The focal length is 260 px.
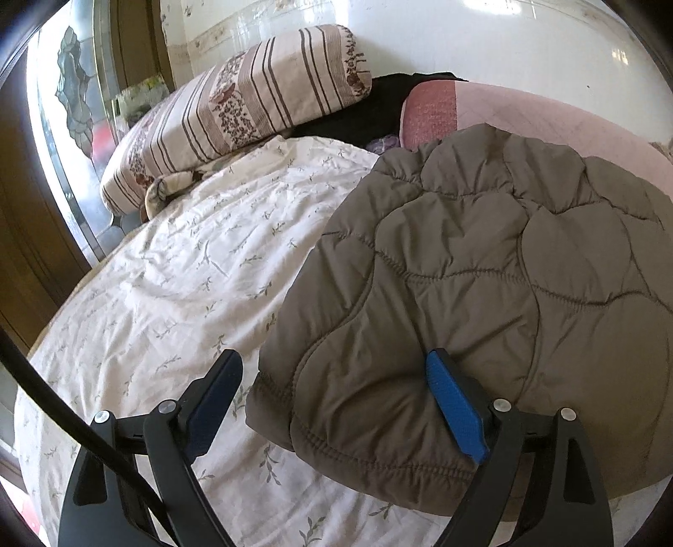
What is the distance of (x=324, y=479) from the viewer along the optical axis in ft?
0.394

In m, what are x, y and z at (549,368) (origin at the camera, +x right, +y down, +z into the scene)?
(0.094, 0.038, 0.080)

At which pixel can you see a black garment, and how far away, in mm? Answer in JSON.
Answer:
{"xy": [365, 113], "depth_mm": 439}

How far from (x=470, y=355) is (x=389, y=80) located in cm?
60.8

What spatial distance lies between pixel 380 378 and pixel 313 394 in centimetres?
2.9

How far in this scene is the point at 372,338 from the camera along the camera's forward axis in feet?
0.371

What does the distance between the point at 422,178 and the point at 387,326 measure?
154 millimetres

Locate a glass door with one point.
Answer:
(71, 105)

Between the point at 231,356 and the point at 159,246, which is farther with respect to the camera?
the point at 159,246

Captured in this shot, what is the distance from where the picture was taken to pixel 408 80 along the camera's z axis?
0.434 meters

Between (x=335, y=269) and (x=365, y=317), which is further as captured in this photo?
(x=335, y=269)

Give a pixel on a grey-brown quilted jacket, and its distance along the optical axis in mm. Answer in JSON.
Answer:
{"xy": [483, 286], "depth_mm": 116}

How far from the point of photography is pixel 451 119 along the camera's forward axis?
33.6 cm

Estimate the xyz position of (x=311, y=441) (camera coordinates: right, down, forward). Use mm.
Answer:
(-10, 68, 96)

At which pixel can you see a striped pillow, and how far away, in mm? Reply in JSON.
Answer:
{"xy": [235, 109], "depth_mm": 391}

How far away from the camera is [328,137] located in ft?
1.519

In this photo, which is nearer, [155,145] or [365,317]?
[365,317]

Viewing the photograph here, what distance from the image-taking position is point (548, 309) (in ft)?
0.321

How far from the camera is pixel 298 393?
105mm

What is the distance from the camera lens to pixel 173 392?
0.160 meters

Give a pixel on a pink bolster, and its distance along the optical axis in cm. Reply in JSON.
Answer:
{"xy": [525, 113], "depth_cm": 27.3}

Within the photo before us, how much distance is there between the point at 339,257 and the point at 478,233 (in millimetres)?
85
